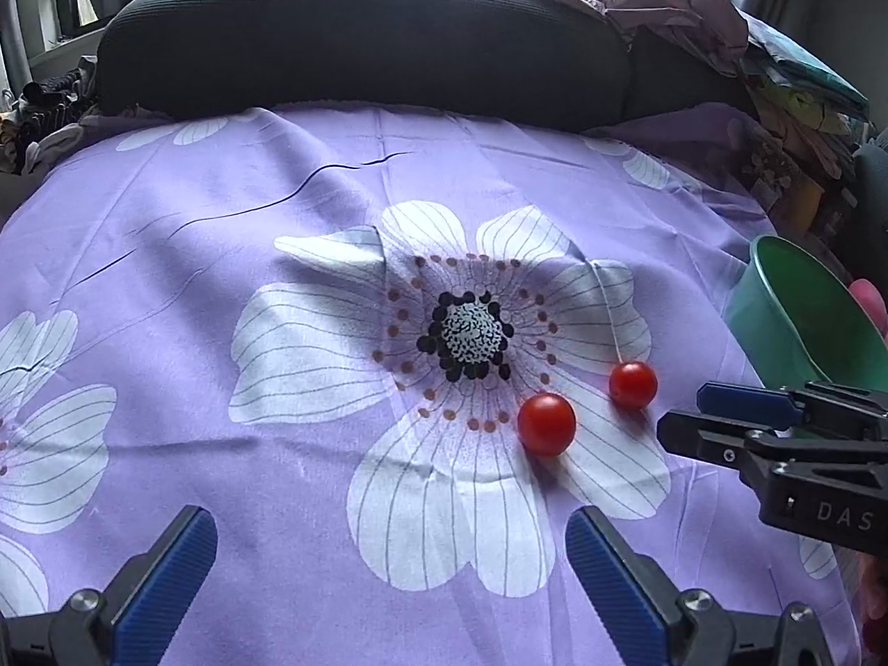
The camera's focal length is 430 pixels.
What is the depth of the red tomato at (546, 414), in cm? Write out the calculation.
True size ~ 2.9 cm
Opposite edges: (546, 392), (546, 456)
Apparent size = 456 - 392 = 64 px
Distance from the camera = focal length * true size / apparent size = 430 * 2.9 / 64 = 19.5 cm
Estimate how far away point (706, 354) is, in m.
0.213
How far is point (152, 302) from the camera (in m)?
0.218
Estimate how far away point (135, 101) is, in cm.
39.1
